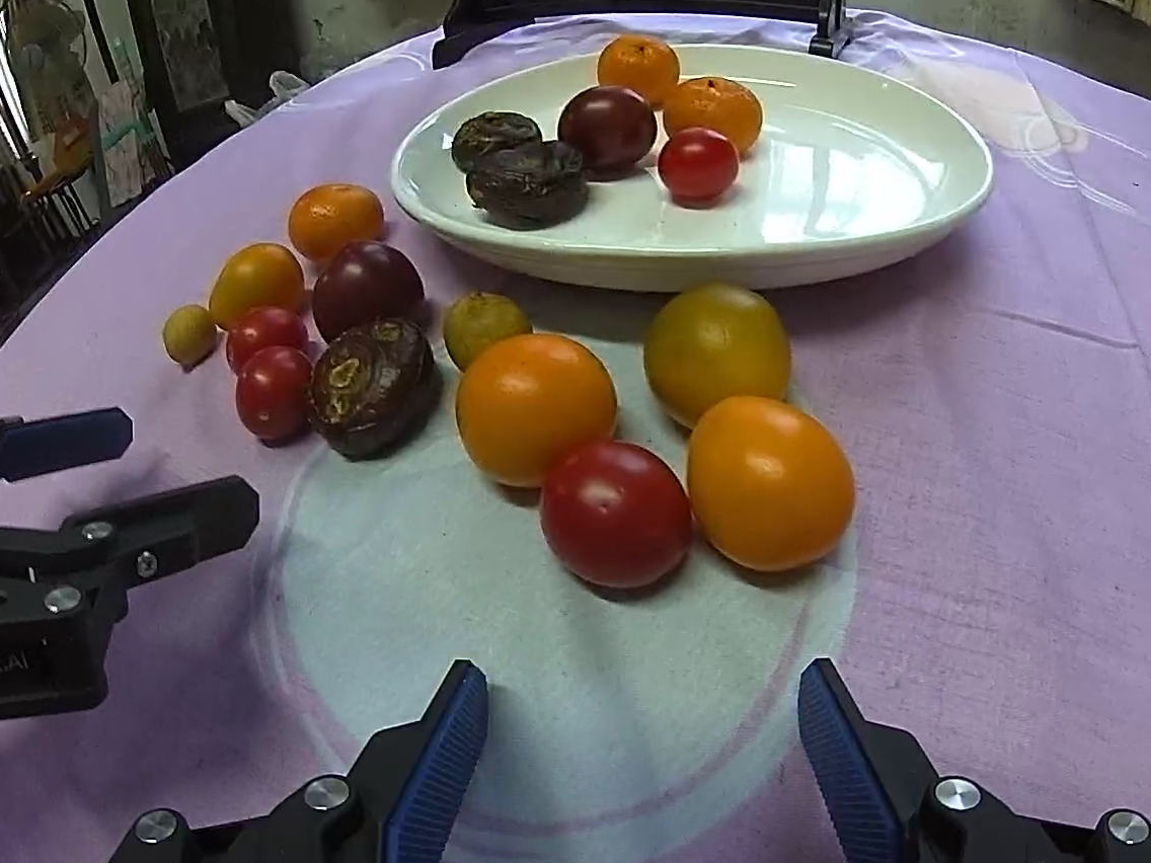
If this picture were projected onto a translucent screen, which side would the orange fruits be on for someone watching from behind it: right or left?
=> left
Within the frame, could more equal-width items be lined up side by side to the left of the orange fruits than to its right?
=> yes
